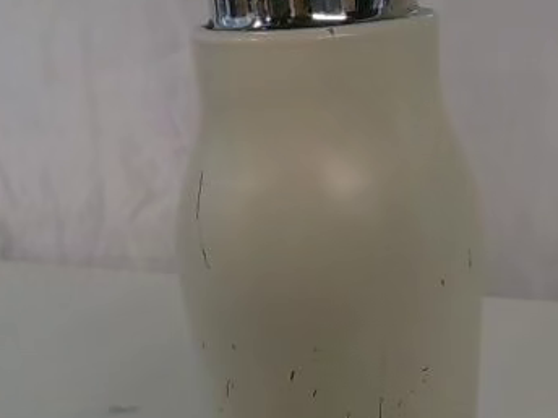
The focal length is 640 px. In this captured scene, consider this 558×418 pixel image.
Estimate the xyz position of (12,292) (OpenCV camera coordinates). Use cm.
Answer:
(-21.7, 6.9, 53.1)

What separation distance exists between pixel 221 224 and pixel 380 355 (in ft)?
0.13

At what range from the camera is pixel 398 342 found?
0.395 feet

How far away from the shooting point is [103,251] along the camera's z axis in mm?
619

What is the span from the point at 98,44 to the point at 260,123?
1.526 feet

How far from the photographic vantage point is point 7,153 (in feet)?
2.03

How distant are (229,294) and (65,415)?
280mm

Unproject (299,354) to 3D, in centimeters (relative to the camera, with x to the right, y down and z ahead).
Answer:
(0.4, 2.8, 11.9)

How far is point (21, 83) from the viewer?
583 millimetres

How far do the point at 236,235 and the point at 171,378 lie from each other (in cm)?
28.9

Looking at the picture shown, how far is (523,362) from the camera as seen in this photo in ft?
1.16

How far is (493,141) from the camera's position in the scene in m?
0.45

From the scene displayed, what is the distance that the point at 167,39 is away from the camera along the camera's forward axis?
516mm

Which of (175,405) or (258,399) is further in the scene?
(175,405)

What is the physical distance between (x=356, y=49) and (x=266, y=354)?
0.06 meters

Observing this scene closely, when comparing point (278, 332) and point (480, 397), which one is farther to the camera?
point (480, 397)

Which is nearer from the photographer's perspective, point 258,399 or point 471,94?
point 258,399

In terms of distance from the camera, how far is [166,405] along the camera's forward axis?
354 millimetres

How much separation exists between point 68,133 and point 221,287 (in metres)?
0.50

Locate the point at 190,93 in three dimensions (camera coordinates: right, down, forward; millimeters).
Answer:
(-69, -91, 525)

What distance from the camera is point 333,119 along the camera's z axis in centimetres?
11.2

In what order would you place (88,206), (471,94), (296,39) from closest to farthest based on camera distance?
(296,39) → (471,94) → (88,206)

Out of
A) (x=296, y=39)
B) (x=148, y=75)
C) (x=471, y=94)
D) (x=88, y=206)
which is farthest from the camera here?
(x=88, y=206)
